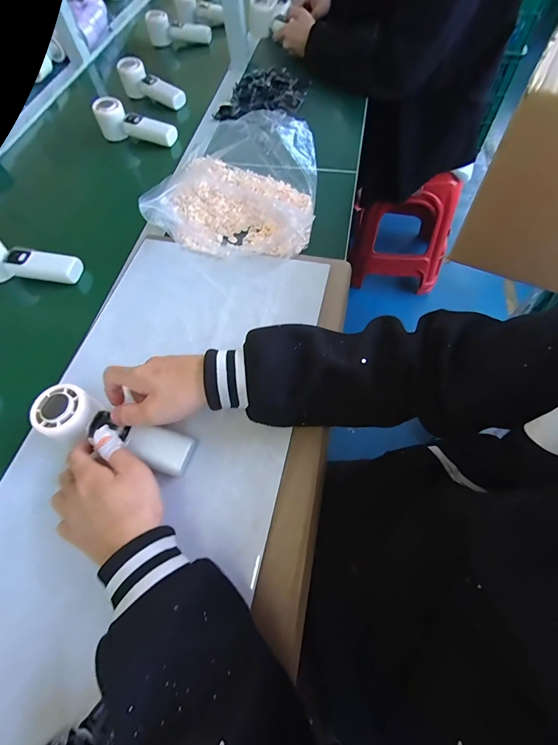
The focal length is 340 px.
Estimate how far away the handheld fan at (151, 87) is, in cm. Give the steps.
Edge pixels: (117, 62), (180, 109)
Real size: about 17.7 cm
Size in pixels = sqrt((180 - 117)^2 + (109 - 62)^2) = 79 px
Depth = focal length * real size / size in pixels = 340 * 17.7 / 79 = 76.2 cm
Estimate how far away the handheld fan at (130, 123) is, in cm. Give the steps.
Edge pixels: (91, 105), (174, 144)
Real size: about 18.5 cm
Size in pixels = sqrt((174 - 91)^2 + (144 - 105)^2) = 92 px
Depth = focal length * real size / size in pixels = 340 * 18.5 / 92 = 68.4 cm
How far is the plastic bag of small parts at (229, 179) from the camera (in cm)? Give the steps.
Edge pixels: (139, 198), (315, 198)
Real size: about 28.5 cm
Size in pixels = 315 - 139 = 176 px
Depth = focal length * real size / size in pixels = 340 * 28.5 / 176 = 55.1 cm
